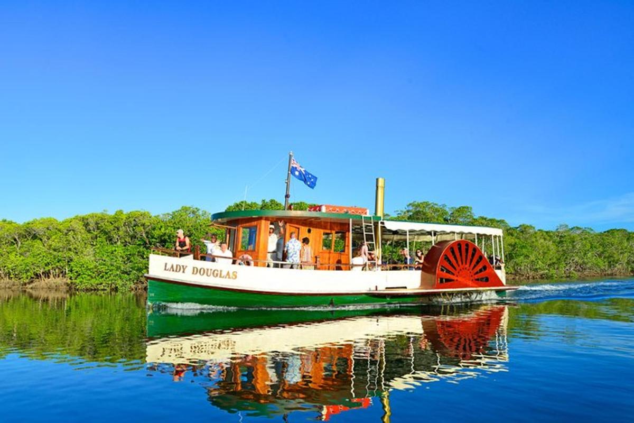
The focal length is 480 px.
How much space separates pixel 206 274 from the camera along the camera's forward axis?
48.8 feet

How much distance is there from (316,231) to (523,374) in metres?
10.1

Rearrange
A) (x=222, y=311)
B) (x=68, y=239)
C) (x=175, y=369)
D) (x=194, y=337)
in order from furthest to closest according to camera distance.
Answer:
1. (x=68, y=239)
2. (x=222, y=311)
3. (x=194, y=337)
4. (x=175, y=369)

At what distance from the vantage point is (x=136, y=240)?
40188 mm

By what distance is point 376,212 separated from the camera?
20.9 meters

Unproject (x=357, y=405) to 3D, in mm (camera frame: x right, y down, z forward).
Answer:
(519, 2484, 6148)

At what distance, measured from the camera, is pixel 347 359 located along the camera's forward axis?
8695 mm

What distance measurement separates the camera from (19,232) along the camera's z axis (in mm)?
44188

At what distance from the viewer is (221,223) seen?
17.9m

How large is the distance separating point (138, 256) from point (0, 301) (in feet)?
43.9

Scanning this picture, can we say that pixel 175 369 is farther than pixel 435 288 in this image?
No

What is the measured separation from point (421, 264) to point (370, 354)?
10358mm

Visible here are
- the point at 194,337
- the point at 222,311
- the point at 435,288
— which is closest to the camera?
the point at 194,337

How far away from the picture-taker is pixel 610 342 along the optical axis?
1081 cm

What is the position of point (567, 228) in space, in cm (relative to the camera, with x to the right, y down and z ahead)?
(3557, 244, 6800)

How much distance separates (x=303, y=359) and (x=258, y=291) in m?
6.65

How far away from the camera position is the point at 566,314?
52.8 ft

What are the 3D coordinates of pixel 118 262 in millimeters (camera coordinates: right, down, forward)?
(-15150, 3893, 36594)

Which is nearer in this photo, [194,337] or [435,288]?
[194,337]

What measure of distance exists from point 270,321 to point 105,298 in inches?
674

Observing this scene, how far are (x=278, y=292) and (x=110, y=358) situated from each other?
22.3 feet

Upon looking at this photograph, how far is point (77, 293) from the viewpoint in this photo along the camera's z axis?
109ft

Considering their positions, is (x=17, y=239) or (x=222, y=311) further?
(x=17, y=239)
